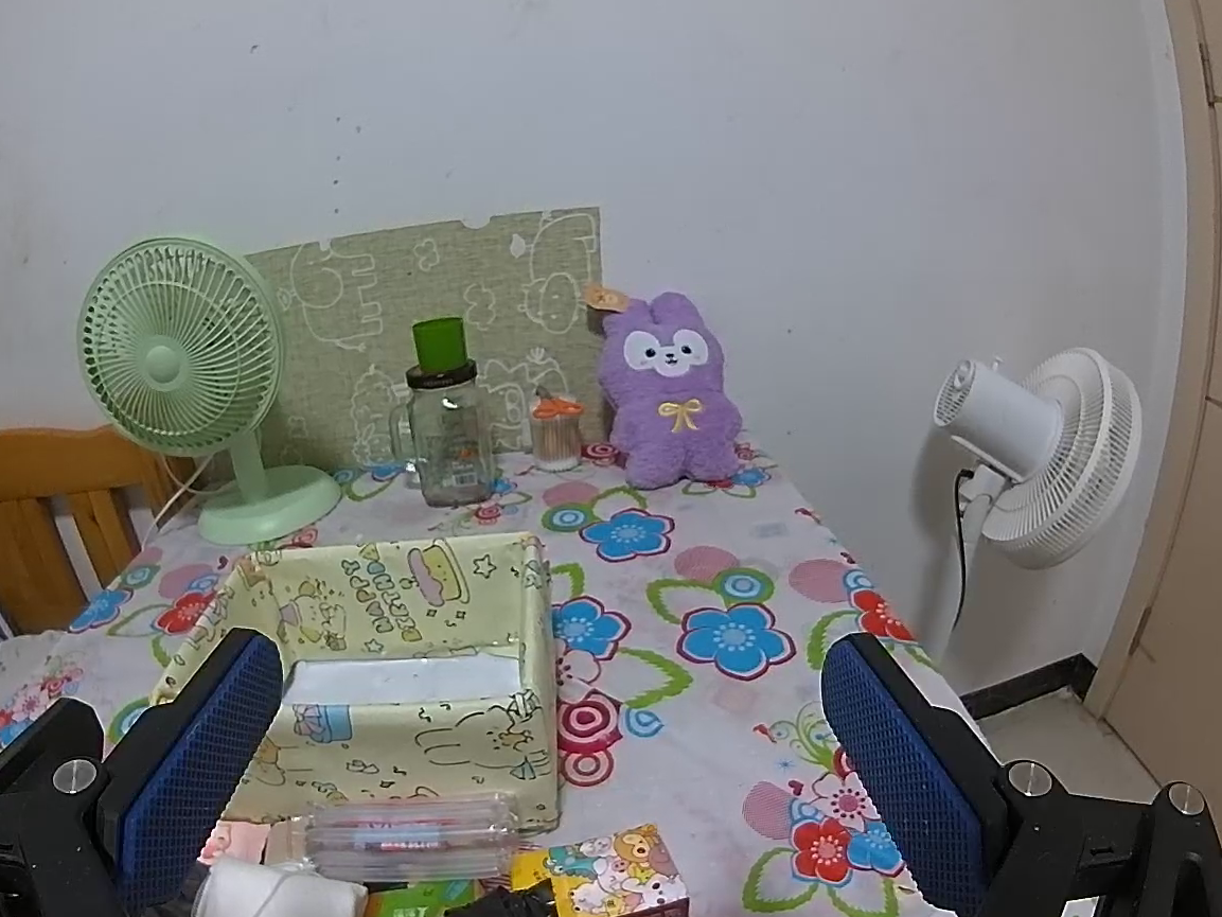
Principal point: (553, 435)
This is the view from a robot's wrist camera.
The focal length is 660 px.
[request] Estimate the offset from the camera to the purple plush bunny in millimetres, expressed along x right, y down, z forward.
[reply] (111, -81, 662)
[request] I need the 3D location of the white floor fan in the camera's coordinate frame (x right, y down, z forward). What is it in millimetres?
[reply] (597, -14, 609)
